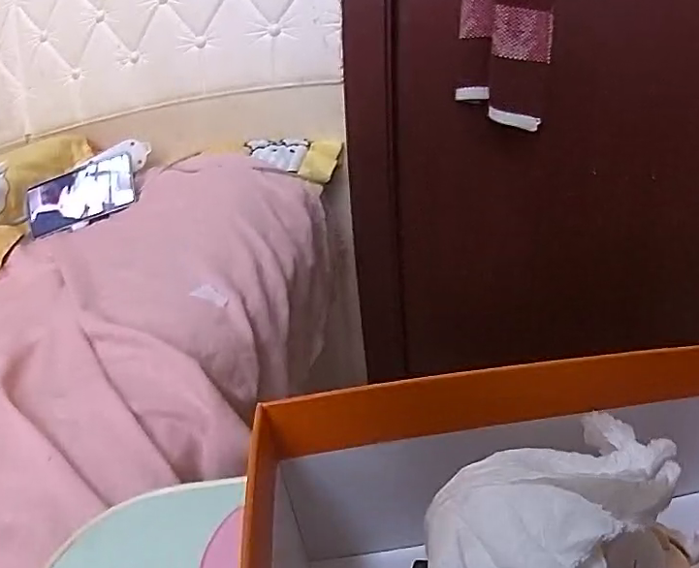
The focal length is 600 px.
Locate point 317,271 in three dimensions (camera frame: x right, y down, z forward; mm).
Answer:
(-36, -14, 679)

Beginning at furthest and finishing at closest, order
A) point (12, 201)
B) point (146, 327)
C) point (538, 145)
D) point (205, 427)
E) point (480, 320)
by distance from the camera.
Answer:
point (480, 320) > point (538, 145) > point (12, 201) > point (146, 327) > point (205, 427)

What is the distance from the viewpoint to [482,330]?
956mm

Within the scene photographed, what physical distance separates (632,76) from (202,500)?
2.557ft

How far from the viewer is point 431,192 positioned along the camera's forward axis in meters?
0.867

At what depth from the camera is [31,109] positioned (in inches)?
34.27

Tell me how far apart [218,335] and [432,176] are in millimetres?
495

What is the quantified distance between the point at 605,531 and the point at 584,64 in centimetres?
79.1

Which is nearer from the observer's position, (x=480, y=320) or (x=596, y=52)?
(x=596, y=52)

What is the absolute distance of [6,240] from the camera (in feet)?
2.240

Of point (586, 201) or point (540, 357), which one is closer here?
point (586, 201)

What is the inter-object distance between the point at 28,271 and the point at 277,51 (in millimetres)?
431

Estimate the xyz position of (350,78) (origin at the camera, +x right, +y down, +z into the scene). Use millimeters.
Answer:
(-11, -286, 799)

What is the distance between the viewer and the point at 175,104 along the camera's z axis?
84.8 cm

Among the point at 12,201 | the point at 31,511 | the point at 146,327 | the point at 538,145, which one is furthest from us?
the point at 538,145

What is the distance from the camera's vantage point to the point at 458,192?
33.87 inches

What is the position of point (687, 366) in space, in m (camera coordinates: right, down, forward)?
(0.102, 0.022, 0.159)

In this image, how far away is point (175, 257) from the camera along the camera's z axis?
54.8 cm

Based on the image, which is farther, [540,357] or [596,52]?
[540,357]

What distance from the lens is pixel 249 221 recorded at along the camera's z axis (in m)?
0.606

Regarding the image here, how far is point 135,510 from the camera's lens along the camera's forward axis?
227 millimetres

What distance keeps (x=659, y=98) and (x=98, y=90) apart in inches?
32.45

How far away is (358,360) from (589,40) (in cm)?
62.1
